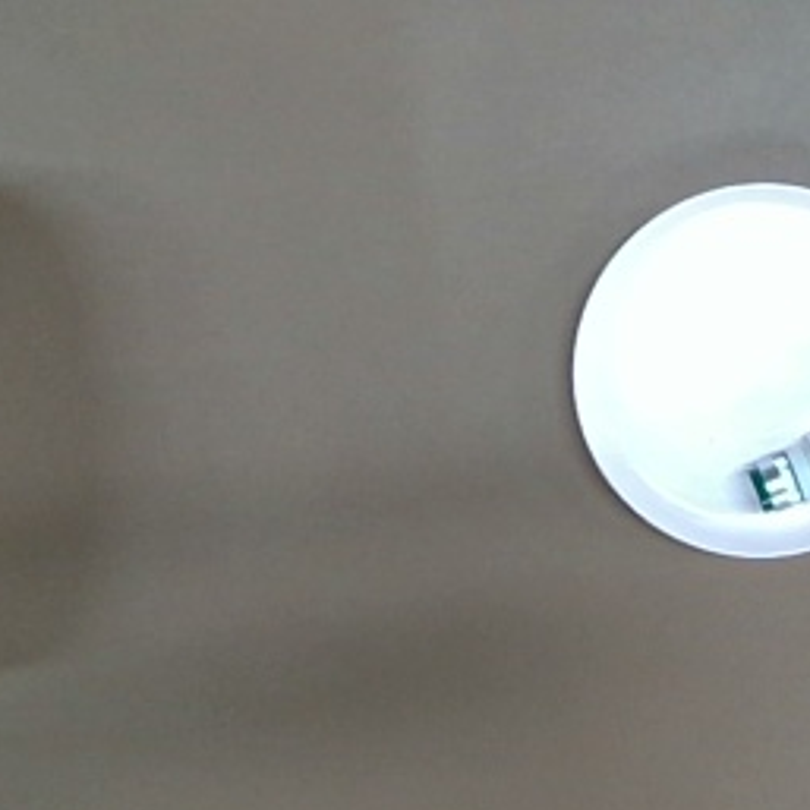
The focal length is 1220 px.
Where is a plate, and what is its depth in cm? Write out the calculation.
Location: (761, 313)
Edges: (761, 184), (761, 556)
Apparent span = 556 - 184 = 372 px
Physical span ≈ 18.5 cm
Depth = focal length × physical span / apparent span = 1220 × 18.5 / 372 = 60.7 cm
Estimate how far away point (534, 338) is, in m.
0.619
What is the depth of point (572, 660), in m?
0.637
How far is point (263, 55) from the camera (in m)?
0.606
